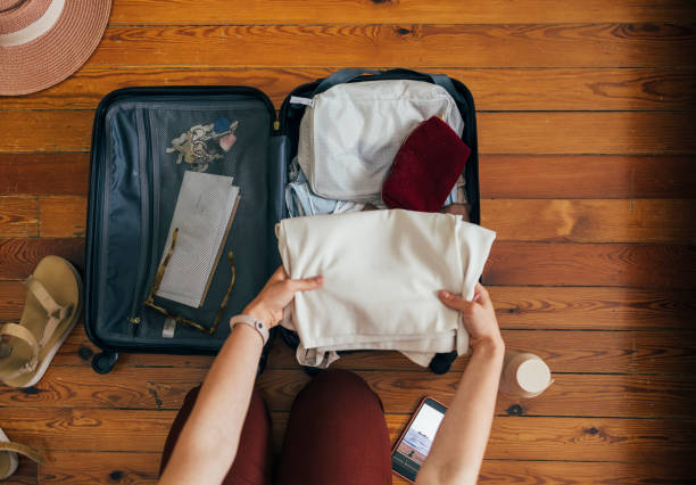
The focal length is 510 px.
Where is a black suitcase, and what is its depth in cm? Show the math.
Location: (156, 192)
Edges: (88, 285), (446, 76)
Span in the image = sqrt((446 - 88)^2 + (285 - 76)^2) = 415 px
Actual span ≈ 73.0 cm
Depth = focal length * actual span / span in the image = 510 * 73.0 / 415 = 89.7 cm
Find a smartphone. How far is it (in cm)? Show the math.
Location: (416, 438)
Edges: (399, 475), (435, 400)
Span in the image = sqrt((435 - 399)^2 + (475 - 400)^2) = 83 px
Actual span ≈ 15.7 cm
Depth = focal length * actual span / span in the image = 510 * 15.7 / 83 = 96.5 cm
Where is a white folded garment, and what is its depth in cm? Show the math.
Location: (381, 280)
Edges: (295, 296), (481, 271)
Span in the image = sqrt((481 - 295)^2 + (296 - 271)^2) = 188 px
Actual span ≈ 26.9 cm
Depth = focal length * actual span / span in the image = 510 * 26.9 / 188 = 73.0 cm
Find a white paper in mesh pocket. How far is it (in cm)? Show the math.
Location: (197, 236)
Edges: (180, 302), (214, 175)
Span in the image = sqrt((214 - 180)^2 + (302 - 175)^2) = 131 px
Actual span ≈ 22.7 cm
Depth = focal length * actual span / span in the image = 510 * 22.7 / 131 = 88.4 cm
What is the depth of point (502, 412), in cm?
99.0
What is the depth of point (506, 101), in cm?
104.6
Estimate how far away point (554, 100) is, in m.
1.05
